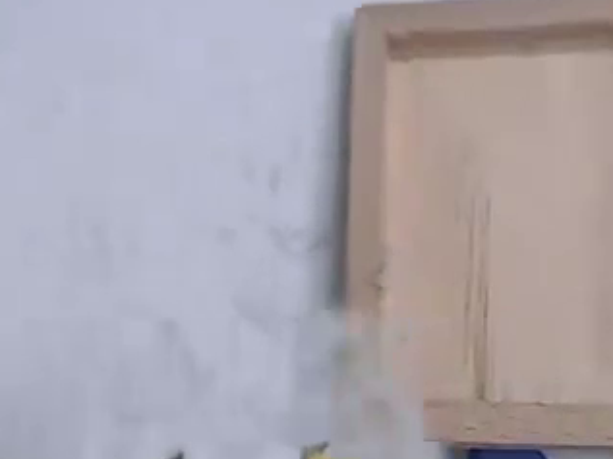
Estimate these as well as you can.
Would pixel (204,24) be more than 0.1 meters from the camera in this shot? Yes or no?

Yes.

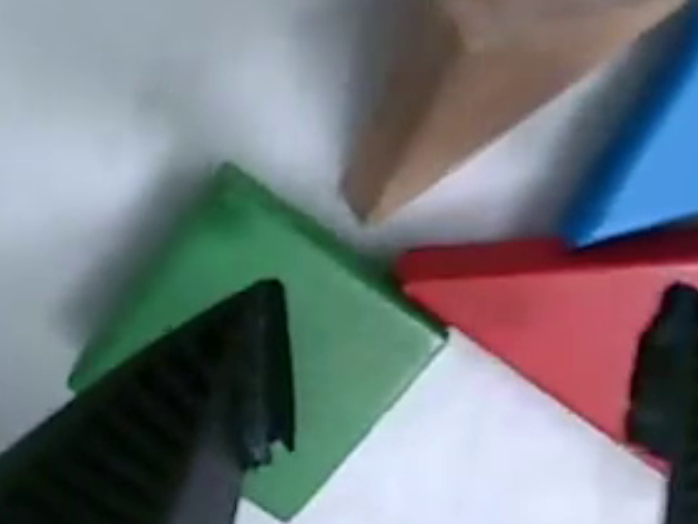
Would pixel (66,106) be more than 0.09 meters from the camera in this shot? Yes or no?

Yes.

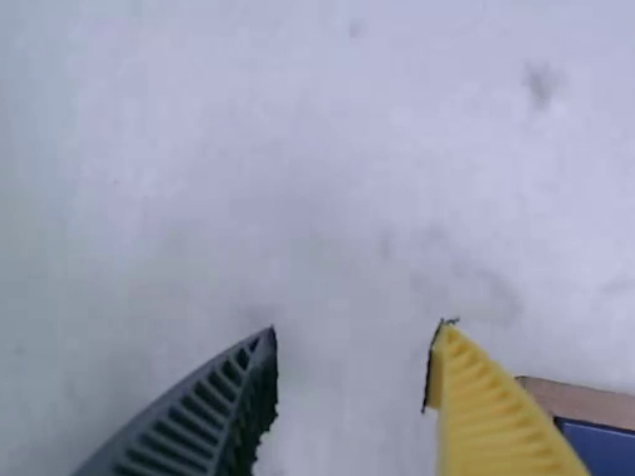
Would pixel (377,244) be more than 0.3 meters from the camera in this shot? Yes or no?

No.

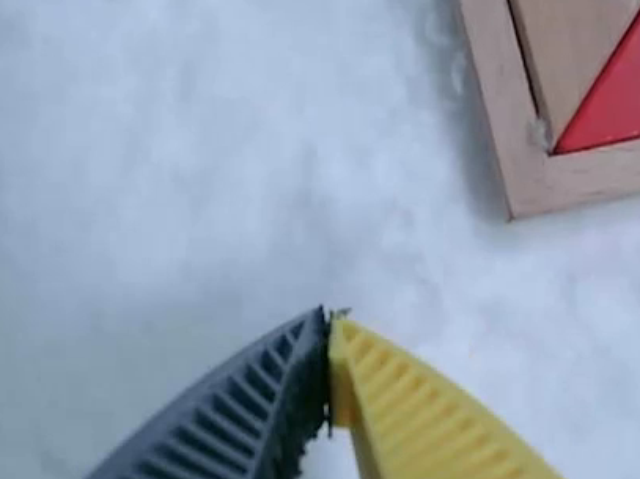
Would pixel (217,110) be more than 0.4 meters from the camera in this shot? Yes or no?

No.

